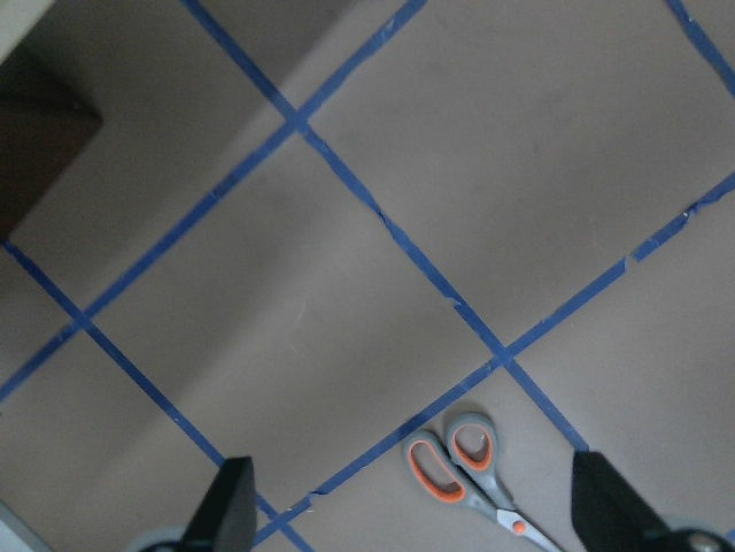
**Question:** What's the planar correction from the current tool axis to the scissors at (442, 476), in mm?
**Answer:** 47 mm right, then 137 mm down.

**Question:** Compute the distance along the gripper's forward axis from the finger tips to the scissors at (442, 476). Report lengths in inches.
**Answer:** ~10.5 in.

